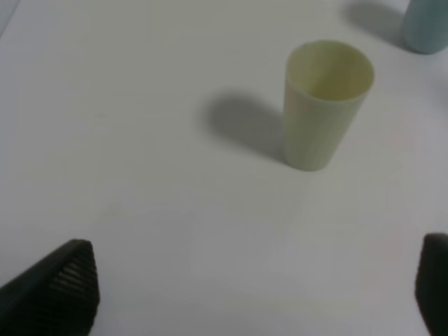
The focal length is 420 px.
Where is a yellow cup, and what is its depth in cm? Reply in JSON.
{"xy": [325, 101], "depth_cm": 28.8}
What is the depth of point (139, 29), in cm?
49.4
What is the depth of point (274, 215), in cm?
34.5
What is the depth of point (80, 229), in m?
0.329
